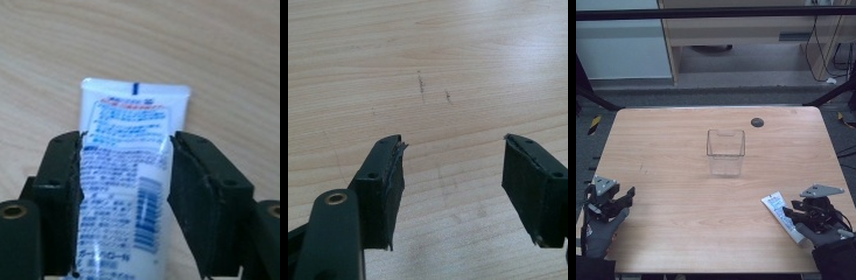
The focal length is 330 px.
How big is the depth gap between the surface at x=74, y=20 and the surface at x=12, y=115 (centimetres)? Answer in JSON.
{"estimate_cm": 3.3}
How big is the depth gap between the surface at x=207, y=14 and the surface at x=106, y=205 (centimetres)? Answer in JSON.
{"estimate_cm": 8.7}
camera to the tube @ x=130, y=151 distance pls
Measure in centimetres. Answer in JSON.
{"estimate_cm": 15.5}
Estimate depth: the surface at x=11, y=125. Measure in centimetres. Answer in JSON.
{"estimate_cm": 18.1}
Please give distance of the tube @ x=130, y=151 from the surface at x=12, y=115. Measure in centimetres. Answer in JSON.
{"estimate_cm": 7.8}
Find the real distance, not the image one, between the surface at x=53, y=20 and the surface at x=207, y=14. Measure in centimetres. Answer in JSON.
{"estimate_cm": 10.3}
What's the distance from my viewpoint to the surface at x=232, y=8 (centimetres)? Answer in JSON.
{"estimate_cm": 22.6}
What is the distance between the camera and the surface at x=53, y=20 (centimetres)? Answer in JSON.
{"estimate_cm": 21.7}
